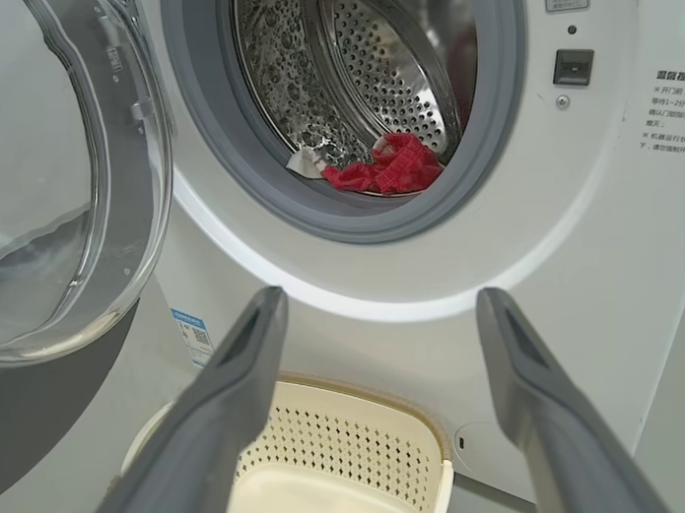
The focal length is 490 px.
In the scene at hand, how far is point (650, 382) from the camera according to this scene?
1.171 ft

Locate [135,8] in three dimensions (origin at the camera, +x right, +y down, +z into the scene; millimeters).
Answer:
(-181, -218, 449)

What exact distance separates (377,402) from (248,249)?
0.213m

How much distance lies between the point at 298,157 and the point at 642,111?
1.058ft

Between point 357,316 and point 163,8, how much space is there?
1.052 ft

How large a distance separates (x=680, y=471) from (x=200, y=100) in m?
0.653

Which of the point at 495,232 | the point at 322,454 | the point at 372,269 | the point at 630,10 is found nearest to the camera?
the point at 630,10

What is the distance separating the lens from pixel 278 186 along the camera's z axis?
0.487 meters

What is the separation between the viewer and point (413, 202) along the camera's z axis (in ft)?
1.308

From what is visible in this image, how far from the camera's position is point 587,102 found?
0.988 ft

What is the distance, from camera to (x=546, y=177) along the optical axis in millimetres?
336

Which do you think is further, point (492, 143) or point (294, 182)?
point (294, 182)

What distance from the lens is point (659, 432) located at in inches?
22.48

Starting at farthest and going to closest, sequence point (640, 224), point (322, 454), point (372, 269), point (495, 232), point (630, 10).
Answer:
point (322, 454), point (372, 269), point (495, 232), point (640, 224), point (630, 10)

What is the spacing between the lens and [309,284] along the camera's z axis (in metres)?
0.512

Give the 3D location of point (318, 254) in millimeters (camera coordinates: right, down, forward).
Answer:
(-23, -3, 488)

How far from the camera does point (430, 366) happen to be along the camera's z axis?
462 millimetres

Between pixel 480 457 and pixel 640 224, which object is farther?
pixel 480 457

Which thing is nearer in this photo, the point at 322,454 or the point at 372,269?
the point at 372,269

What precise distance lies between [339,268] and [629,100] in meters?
0.283

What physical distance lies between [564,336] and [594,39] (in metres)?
0.209

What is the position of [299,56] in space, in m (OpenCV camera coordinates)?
(-0.062, -0.290, 0.734)

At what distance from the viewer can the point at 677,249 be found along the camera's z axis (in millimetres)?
300
